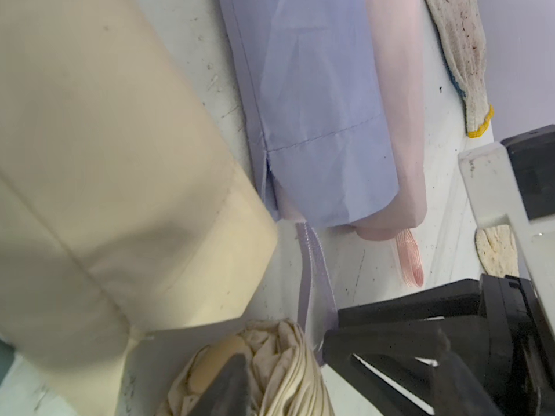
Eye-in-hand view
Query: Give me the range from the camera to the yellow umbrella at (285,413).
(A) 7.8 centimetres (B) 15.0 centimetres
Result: (B)
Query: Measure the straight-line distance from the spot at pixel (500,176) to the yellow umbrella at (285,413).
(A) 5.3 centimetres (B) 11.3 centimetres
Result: (B)
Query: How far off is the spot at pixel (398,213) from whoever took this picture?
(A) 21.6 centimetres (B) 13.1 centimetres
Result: (A)
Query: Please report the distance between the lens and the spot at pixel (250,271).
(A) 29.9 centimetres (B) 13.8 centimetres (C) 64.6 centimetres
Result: (B)
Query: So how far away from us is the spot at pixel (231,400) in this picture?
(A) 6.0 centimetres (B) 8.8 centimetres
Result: (B)
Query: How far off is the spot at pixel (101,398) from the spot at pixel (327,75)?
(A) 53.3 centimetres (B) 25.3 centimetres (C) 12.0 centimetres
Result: (C)
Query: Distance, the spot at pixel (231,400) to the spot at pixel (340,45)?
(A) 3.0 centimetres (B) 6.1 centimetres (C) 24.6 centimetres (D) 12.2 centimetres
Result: (D)
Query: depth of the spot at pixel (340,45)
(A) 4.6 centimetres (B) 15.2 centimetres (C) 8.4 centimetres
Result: (B)
